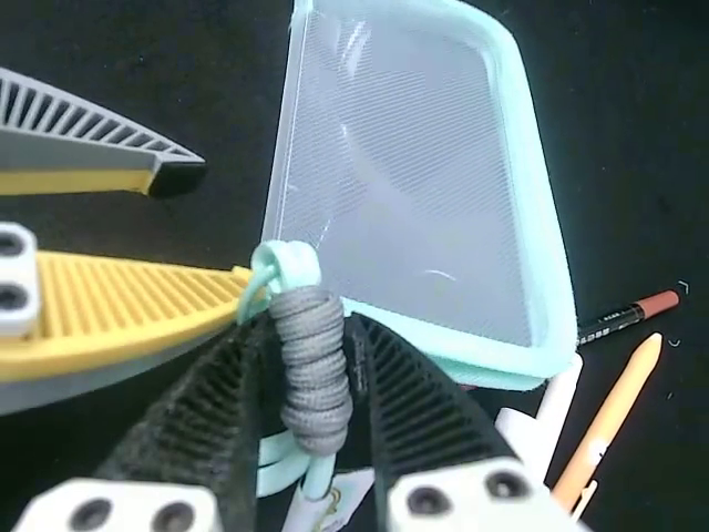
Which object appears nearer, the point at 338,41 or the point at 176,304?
the point at 176,304

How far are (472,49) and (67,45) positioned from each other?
21.0 centimetres

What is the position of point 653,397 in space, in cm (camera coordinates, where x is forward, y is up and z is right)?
(26.3, -6.9, 15.0)

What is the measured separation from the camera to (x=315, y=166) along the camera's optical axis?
9.67 inches

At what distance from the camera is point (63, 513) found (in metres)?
0.07

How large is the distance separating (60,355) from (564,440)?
0.23 meters

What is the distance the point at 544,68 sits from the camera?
0.979 ft

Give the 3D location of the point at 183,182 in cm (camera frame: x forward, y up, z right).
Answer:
(16.7, 2.8, -6.1)

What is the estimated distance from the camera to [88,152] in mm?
136

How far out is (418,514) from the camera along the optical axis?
2.97 inches

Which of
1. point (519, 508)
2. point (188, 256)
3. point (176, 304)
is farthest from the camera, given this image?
point (188, 256)

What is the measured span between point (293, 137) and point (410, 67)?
0.08m

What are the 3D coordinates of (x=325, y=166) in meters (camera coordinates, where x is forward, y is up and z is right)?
(0.246, 0.049, -0.020)

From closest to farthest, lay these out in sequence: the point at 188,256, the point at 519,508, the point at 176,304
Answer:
1. the point at 519,508
2. the point at 176,304
3. the point at 188,256

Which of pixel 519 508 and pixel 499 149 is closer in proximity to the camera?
pixel 519 508

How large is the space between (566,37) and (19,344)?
322 mm

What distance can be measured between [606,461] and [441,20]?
0.25 metres

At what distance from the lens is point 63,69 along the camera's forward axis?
0.24 m

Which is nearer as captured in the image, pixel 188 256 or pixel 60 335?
pixel 60 335

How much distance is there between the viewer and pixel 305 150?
0.812 feet

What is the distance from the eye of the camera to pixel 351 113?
0.26 m

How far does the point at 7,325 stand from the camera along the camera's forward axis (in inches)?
3.41

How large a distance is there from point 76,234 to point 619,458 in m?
0.28
